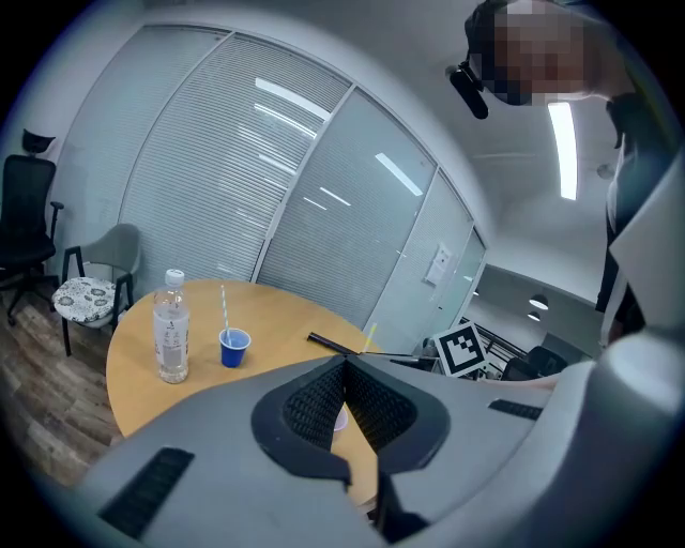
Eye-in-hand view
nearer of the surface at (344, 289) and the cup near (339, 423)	The cup near (339, 423)
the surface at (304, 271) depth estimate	3.8 ft
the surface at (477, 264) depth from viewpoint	7.6 ft
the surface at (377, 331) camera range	5.4 ft
